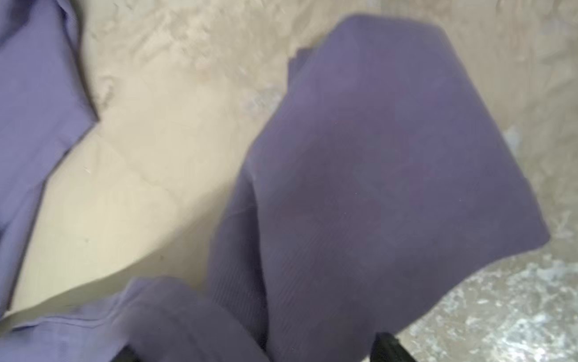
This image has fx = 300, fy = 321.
What's the depth to the surface at 455,352? -> roughly 14.6 cm
Along the viewing direction, how far away is the surface at 19,63? -> roughly 24.2 cm
Depth to the surface at 226,123, please. -> roughly 19.2 cm
